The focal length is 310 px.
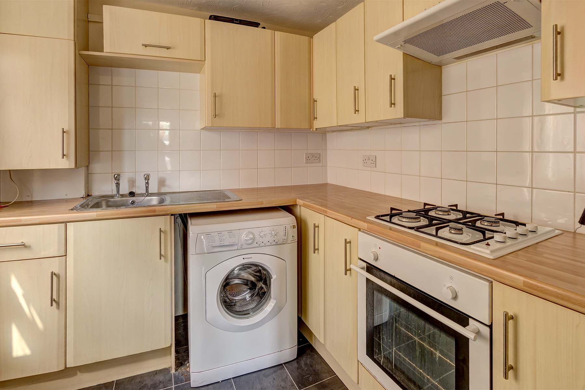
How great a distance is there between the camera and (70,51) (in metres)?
1.67

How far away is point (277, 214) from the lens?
186cm

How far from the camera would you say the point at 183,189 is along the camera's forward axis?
2.30 metres

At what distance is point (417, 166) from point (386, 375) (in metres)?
1.12

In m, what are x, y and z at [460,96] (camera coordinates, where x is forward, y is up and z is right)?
(1.56, 0.49, 0.84)

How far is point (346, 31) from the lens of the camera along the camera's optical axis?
1878 mm

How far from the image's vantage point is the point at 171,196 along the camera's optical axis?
6.97ft

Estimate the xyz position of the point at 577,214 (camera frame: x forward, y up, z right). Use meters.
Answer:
(1.17, -0.07, 1.06)

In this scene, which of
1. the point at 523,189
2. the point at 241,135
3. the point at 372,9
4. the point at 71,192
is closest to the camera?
the point at 523,189

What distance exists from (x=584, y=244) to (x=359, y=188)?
4.61 ft

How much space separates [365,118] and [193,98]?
129 cm

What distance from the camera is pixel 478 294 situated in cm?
88

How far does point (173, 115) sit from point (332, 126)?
114 centimetres

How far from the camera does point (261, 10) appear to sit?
2.24 m

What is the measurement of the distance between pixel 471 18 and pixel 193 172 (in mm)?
1891

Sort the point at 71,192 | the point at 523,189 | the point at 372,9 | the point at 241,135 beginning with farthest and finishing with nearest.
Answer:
the point at 241,135 → the point at 71,192 → the point at 372,9 → the point at 523,189

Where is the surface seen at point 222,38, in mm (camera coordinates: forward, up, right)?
(2012, 1008, -449)

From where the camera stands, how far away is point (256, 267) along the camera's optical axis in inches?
71.0

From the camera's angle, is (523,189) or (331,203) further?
(331,203)

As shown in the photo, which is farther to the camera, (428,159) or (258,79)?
(258,79)

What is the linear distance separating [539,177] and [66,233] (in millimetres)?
2150

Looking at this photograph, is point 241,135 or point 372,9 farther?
point 241,135

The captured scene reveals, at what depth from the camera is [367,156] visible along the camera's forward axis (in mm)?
2229
